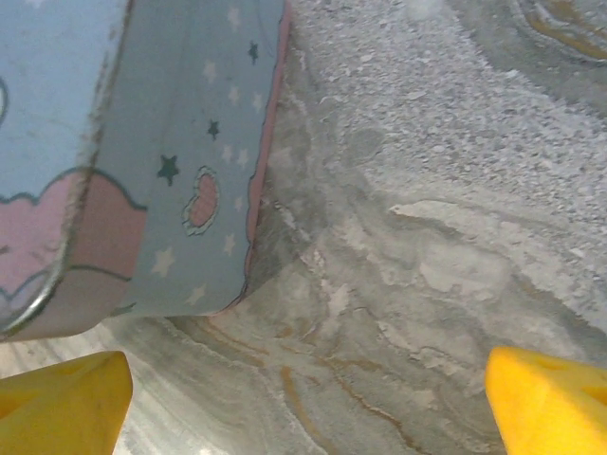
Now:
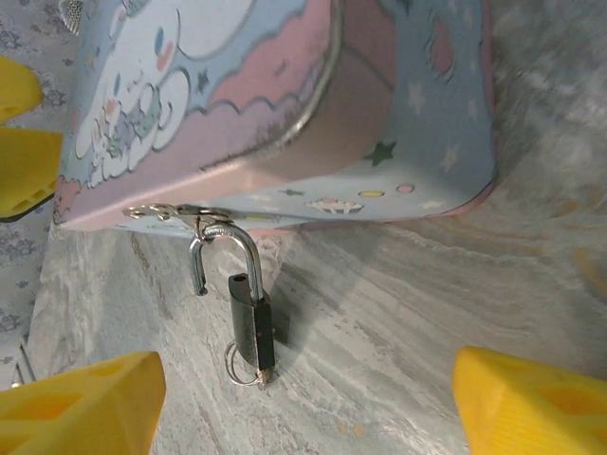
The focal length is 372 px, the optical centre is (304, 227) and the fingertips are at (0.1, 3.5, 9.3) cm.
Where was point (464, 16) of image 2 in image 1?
[238, 159]
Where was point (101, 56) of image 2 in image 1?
out of view
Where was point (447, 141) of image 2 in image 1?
[194, 284]
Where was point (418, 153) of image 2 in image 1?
[160, 303]
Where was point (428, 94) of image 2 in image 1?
[179, 252]
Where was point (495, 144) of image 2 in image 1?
[249, 261]
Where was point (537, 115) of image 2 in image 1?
[283, 248]
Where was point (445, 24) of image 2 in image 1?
[213, 176]
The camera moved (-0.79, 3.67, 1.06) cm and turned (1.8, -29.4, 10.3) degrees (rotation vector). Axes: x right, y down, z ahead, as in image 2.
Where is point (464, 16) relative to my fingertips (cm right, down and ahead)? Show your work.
In image 1: (238, 159)
Lens distortion: small
Corrected for the turn = (238, 159) rotated by (-1.8, 29.4, -10.3) degrees = (422, 164)
Shift in y = 164 - 16 = 148 px
Pixels from centre = 164 - 227 = -63 px
Depth = (focal length * move down - pixels from centre * move ahead) / shift = (372 * 3.67 - (-63) * 1.06) / 148 = (1365.24 - (-66.78)) / 148 = 1432.02 / 148 = 9.7 cm
Right of the camera = (x - centre x) * depth / focal length = (464 - 304) * 9.7 / 372 = 4.2 cm
Down from the camera = (y - centre y) * depth / focal length = (16 - 227) * 9.7 / 372 = -5.5 cm
From the fingertips = (right, down, depth) - fingertips = (4.2, -5.5, 9.7) - (0.1, 3.5, 9.3) = (4.1, -9.0, 0.4) cm
Would closing now pinch that exact spot? no
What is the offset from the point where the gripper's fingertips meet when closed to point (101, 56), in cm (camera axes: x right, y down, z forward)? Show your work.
In image 1: out of view, so can't triangulate
Estimated depth: about 14.5 cm
Right of the camera: about -8.0 cm
Down from the camera: about -6.8 cm
From the fingertips = (right, down, depth) - fingertips = (-8.0, -6.8, 14.5) - (0.1, 3.5, 9.3) = (-8.1, -10.3, 5.2) cm
Would closing now pinch that exact spot? no
